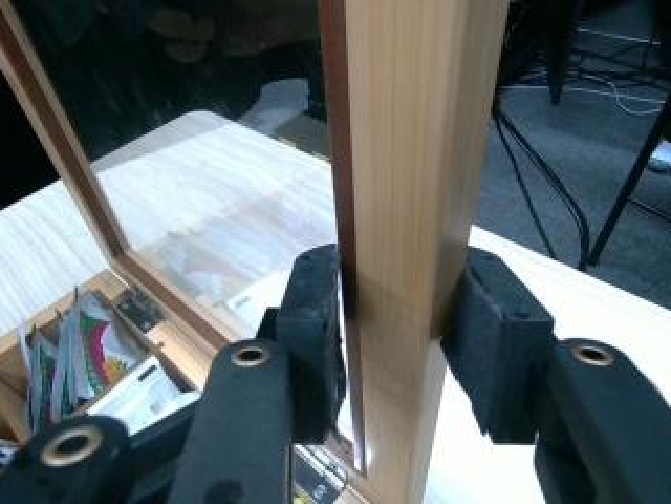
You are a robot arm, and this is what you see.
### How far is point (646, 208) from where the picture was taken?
1147 millimeters.

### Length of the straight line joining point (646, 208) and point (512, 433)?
1334 millimeters.

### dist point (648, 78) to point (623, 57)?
168 millimeters.

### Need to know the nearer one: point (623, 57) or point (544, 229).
Point (544, 229).

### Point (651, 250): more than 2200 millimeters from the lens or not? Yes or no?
No.

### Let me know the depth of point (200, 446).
49 millimeters.

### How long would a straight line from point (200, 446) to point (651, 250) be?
1380 millimeters.

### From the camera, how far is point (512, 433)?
76 millimeters.

